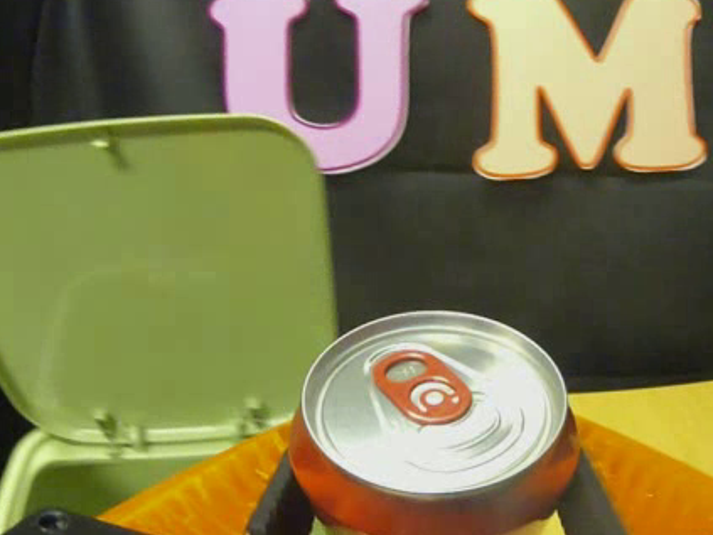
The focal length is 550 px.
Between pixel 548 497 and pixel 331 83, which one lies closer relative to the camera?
pixel 548 497

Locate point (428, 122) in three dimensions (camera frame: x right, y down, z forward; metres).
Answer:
(0.092, -0.214, 0.665)

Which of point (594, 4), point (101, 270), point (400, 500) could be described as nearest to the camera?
point (400, 500)

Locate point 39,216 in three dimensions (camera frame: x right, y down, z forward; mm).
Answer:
(-147, -19, 213)

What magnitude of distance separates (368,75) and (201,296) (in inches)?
20.00

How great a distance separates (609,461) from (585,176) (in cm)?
63.9

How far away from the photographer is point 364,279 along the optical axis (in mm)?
763

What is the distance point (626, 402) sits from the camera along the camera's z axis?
2.060 feet

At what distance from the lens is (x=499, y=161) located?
0.673m

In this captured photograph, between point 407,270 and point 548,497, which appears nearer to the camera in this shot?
point 548,497

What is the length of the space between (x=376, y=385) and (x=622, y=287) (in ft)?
2.360

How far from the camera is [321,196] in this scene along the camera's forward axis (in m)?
0.239

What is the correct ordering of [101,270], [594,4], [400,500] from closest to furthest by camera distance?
[400,500]
[101,270]
[594,4]

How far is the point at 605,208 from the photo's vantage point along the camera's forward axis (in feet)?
2.207

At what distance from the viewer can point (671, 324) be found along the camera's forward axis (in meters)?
0.719

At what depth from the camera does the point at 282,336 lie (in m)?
0.262

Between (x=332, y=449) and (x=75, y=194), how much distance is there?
186mm

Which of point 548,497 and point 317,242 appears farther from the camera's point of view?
point 317,242

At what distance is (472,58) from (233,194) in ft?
1.703

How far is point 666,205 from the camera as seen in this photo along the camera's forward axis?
65.3cm

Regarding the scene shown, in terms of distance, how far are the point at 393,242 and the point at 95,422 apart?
0.533 meters

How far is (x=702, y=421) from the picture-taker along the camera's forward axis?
55.5 centimetres

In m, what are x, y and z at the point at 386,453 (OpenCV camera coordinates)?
(0.004, 0.038, 0.091)
